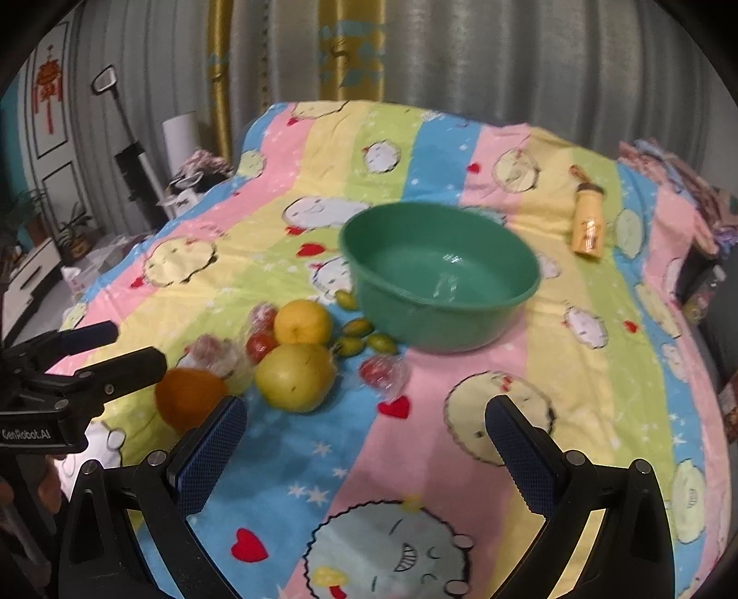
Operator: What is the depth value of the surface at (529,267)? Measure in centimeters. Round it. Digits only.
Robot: 26
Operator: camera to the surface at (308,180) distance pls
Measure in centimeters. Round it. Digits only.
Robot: 60
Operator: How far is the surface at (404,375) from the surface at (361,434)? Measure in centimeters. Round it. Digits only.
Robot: 7
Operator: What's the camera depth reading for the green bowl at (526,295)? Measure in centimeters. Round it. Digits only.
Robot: 21
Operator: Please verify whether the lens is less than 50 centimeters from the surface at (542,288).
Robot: Yep
